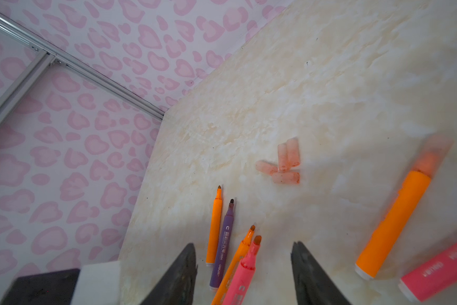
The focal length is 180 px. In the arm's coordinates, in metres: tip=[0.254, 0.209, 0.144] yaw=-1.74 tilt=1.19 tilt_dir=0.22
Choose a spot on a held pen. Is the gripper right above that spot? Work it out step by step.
Held pen: at (243, 275)
Where the gripper would land: (332, 261)
Gap right in the picture ≈ -0.045 m
Gap up in the picture ≈ -0.011 m
Picture right, in the arm's axes = (cos(yaw), sin(yaw)) = (cos(-1.74), sin(-1.74)) = (-0.168, -0.986)
Picture up, in the arm's axes = (-sin(yaw), cos(yaw)) = (0.986, -0.168)
Move = gap right × picture right + gap up × picture up = -0.045 × (-0.168, -0.986) + (-0.011) × (0.986, -0.168) = (-0.003, 0.046) m
New position = tip + move = (0.254, 0.209) + (-0.003, 0.046) = (0.251, 0.255) m
Length of the move = √((-0.003)² + 0.046²) = 0.046 m
Lined up (within 0.02 m)? 0.046 ≥ 0.02, so no
